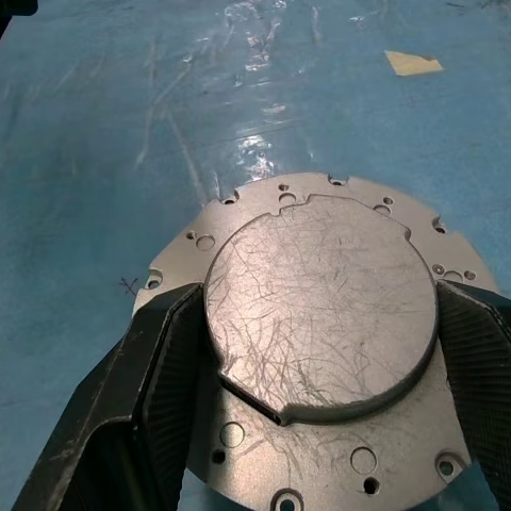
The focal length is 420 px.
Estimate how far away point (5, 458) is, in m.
0.130
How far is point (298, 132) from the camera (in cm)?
20.4
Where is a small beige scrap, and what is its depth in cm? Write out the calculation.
Pixel: (408, 64)
Endpoints: (389, 62), (441, 70)
Size in pixels = sqrt((441 - 389)**2 + (70 - 62)**2) = 53 px
Real size ~ 2.8 cm
Depth = focal length * real size / size in pixels = 420 * 2.8 / 53 = 22.2 cm
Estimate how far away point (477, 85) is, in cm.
20.5
